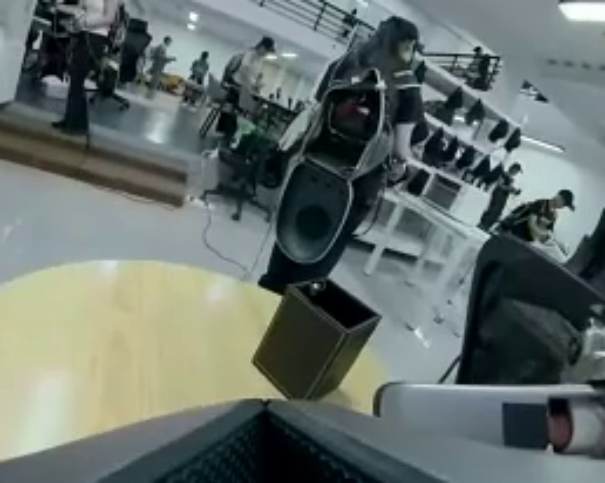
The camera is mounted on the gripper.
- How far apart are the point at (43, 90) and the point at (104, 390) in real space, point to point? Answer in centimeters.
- Best guess: 380.4 cm.
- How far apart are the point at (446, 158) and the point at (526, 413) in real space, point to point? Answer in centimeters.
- Best guess: 333.3 cm.
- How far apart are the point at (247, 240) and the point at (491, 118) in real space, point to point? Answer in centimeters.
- Best guess: 251.9 cm.
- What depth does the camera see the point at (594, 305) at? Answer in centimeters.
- Looks like 31.5 cm.
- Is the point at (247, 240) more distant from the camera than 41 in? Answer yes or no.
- yes
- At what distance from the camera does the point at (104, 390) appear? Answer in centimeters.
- I'd estimate 28.9 cm.
